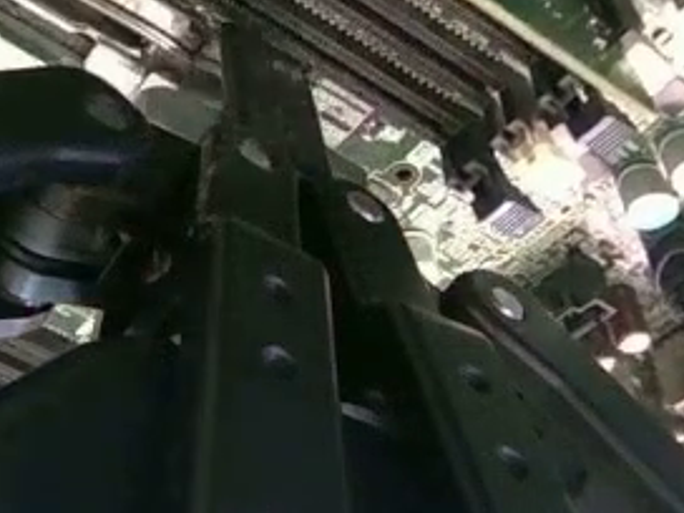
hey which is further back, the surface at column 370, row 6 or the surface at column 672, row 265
The surface at column 672, row 265.
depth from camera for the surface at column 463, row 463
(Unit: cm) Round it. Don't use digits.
Nine centimetres.
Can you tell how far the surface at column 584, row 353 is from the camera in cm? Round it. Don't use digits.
Twelve centimetres.
